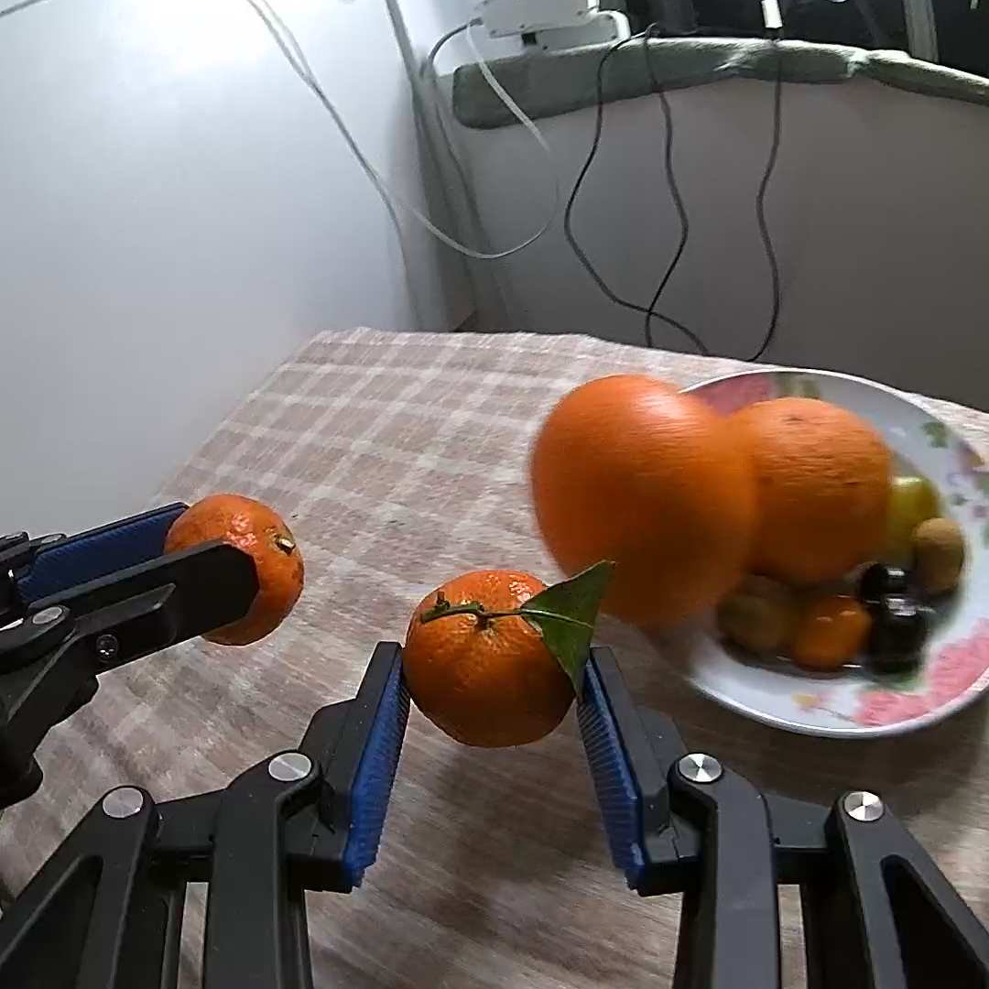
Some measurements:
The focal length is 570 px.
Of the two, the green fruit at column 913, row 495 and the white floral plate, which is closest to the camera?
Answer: the white floral plate
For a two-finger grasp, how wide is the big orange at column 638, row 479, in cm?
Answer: 5.9 cm
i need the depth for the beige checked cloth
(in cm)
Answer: 12.5 cm
